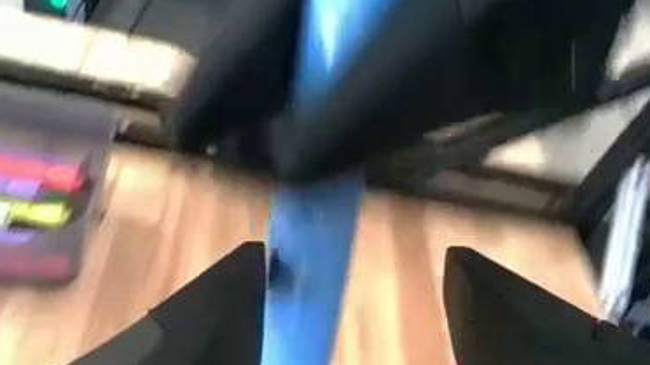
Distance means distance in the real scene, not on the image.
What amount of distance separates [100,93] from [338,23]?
0.552 metres

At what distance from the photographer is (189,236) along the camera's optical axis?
497mm

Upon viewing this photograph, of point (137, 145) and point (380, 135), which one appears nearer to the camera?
point (380, 135)

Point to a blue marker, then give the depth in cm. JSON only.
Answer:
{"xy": [313, 238], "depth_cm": 11.0}

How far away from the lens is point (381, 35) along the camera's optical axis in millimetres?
88

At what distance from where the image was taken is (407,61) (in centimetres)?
8.8

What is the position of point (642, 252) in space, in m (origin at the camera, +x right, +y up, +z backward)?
(0.379, -0.083, -0.679)

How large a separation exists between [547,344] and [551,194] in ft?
2.118

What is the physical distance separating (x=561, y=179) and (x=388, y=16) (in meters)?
0.656

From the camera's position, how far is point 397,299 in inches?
20.23

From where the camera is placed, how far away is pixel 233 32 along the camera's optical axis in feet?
0.284

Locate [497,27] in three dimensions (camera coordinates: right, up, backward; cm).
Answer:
(2.9, 2.7, -9.7)

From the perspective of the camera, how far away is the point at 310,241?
4.35 inches

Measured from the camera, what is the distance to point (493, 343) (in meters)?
0.086

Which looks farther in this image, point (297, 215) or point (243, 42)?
point (297, 215)

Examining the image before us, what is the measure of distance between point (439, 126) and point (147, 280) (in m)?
0.397

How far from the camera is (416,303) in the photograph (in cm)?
51.7

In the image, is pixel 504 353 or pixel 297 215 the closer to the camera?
pixel 504 353
